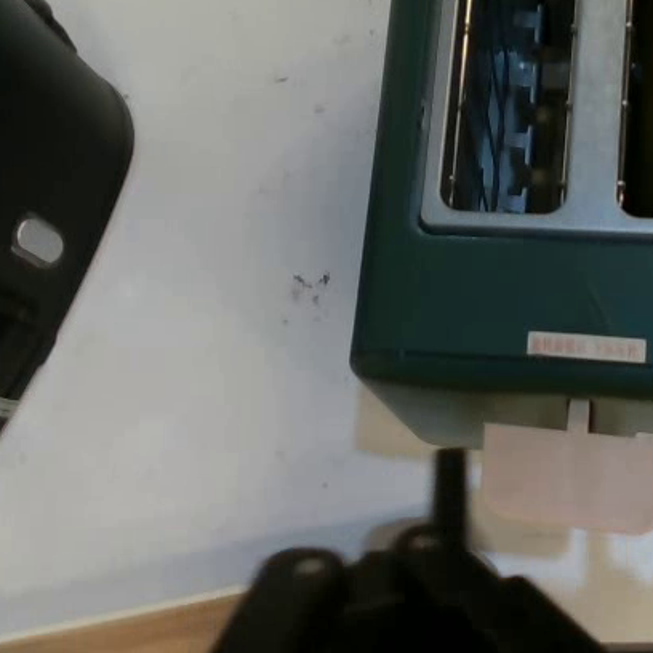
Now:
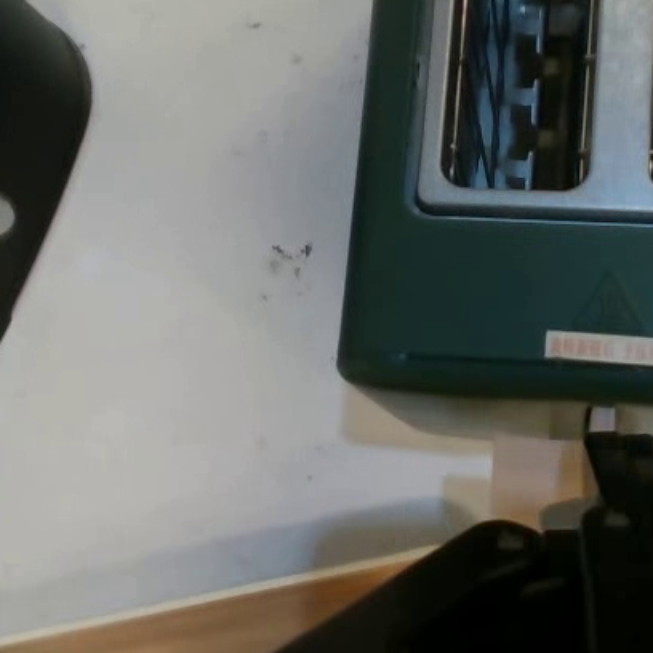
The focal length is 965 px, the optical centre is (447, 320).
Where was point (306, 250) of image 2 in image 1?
[324, 279]
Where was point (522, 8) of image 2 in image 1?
[521, 65]
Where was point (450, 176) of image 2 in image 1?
[449, 203]
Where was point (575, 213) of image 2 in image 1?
[554, 233]
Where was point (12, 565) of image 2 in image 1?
[50, 564]
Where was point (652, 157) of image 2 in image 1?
[620, 187]
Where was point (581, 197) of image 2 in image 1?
[559, 219]
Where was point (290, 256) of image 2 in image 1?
[309, 285]
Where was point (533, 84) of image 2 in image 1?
[527, 129]
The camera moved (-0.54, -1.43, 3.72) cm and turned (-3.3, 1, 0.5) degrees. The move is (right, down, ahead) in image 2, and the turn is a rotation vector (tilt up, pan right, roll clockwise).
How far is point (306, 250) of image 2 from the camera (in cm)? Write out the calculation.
Match in image 1: (324, 279)
Lens distortion: small
Corrected for the turn = (324, 279) rotated by (3.3, -1, -0.5) degrees = (306, 224)
Disparity in y = 224 - 250 = -26 px
Pixels from centre = 224 - 320 = -96 px
Depth = (focal length * move down - pixels from centre * move ahead) / disparity = (965 * (-1.43) - (-96) * 3.72) / (-26) = (-1379.95 - (-357.12)) / (-26) = -1022.83 / (-26) = 39.3 cm
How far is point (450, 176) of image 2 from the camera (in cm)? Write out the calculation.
Match in image 1: (449, 203)
Lens distortion: small
Corrected for the turn = (449, 203) rotated by (3.3, -1, -0.5) degrees = (431, 146)
Disparity in y = 146 - 176 = -30 px
Pixels from centre = 146 - 320 = -174 px
Depth = (focal length * move down - pixels from centre * move ahead) / disparity = (965 * (-1.43) - (-174) * 3.72) / (-30) = (-1379.95 - (-647.28)) / (-30) = -732.67 / (-30) = 24.4 cm
